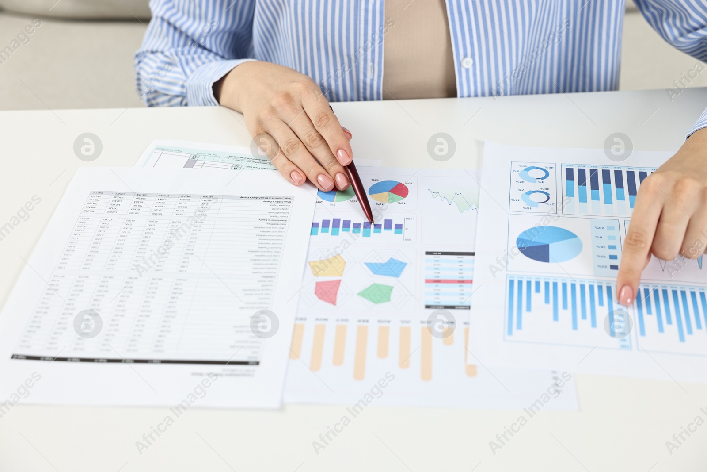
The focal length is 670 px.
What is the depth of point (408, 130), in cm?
69.7
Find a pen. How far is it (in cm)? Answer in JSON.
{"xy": [359, 188], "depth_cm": 61.4}
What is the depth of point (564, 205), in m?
0.603
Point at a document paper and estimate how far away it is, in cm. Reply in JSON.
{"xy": [398, 300], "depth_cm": 53.5}
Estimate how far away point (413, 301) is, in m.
0.534
